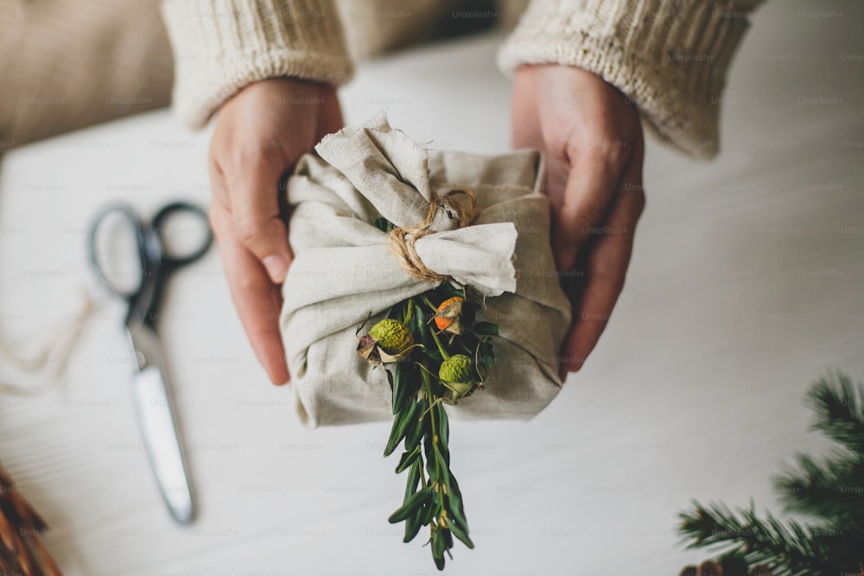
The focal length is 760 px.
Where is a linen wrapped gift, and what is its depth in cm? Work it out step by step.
Location: (381, 279)
Opposite edges: (290, 227), (568, 320)
Apparent span = √((568 − 290)² + (320 − 227)²) = 293 px
Physical span ≈ 14.7 cm
Depth = focal length × physical span ÷ apparent span = 760 × 14.7 ÷ 293 = 38.1 cm
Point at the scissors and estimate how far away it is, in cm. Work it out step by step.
Location: (149, 342)
Opposite edges: (131, 207), (181, 523)
Apparent span = √((181 − 131)² + (523 − 207)²) = 320 px
Physical span ≈ 21.4 cm
Depth = focal length × physical span ÷ apparent span = 760 × 21.4 ÷ 320 = 50.8 cm
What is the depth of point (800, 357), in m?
0.51
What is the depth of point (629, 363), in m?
0.51
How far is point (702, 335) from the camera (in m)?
0.52
